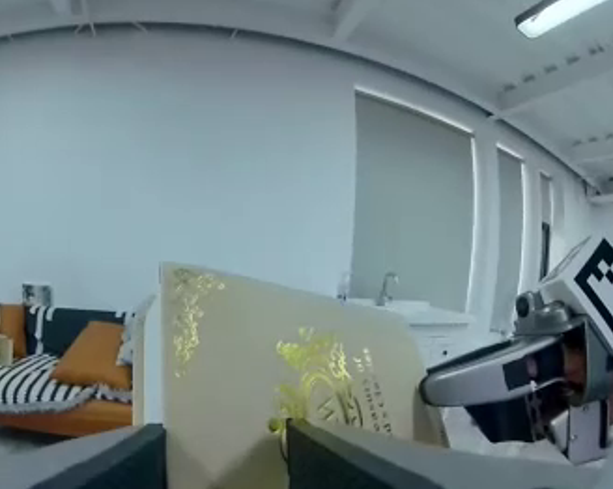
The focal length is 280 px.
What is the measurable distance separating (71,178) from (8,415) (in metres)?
1.47

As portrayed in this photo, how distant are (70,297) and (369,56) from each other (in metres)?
2.81

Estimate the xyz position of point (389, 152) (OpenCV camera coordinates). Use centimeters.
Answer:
(71.2, -77.4, 242.8)

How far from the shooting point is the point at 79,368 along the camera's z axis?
0.94 metres

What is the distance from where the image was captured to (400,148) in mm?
2487

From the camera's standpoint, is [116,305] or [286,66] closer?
[116,305]

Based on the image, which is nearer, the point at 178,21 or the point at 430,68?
the point at 178,21

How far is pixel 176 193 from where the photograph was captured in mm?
1670

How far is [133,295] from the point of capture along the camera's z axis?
152.7cm

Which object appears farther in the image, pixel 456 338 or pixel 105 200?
pixel 456 338

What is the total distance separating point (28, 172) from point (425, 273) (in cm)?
317.8

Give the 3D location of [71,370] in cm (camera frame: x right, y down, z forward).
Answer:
(-104.6, 57.3, 91.3)

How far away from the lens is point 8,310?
1.05m

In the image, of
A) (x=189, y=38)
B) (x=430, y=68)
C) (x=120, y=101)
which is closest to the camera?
(x=120, y=101)

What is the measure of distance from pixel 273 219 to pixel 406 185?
1.25 m

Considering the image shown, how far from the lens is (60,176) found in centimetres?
137.5

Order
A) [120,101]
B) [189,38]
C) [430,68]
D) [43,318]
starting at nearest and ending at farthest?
[43,318] < [120,101] < [189,38] < [430,68]

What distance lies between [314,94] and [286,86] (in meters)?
0.22

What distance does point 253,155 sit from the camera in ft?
6.15

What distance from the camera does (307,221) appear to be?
2.00 metres

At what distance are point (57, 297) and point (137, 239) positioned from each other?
68.1 centimetres

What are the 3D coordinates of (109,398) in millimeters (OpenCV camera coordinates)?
(-823, 670, 905)

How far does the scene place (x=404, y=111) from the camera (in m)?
2.55
